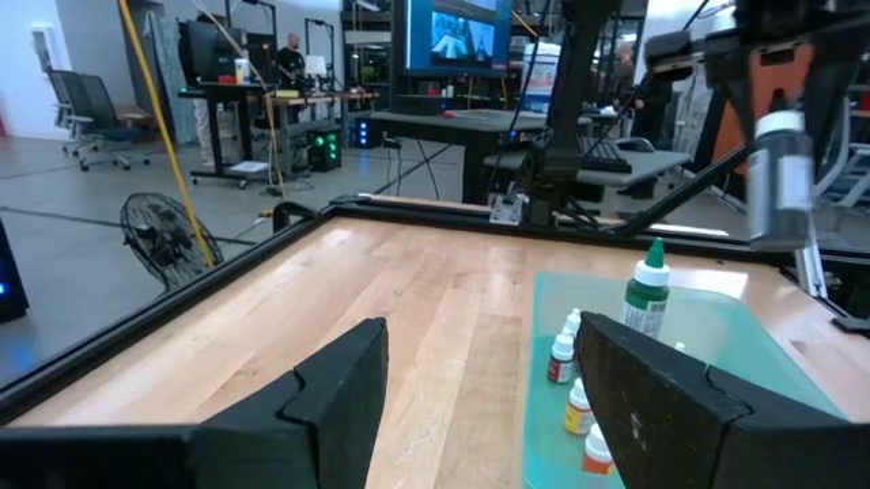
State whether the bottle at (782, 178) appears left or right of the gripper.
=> right
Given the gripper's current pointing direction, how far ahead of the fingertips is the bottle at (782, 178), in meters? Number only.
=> 0.209
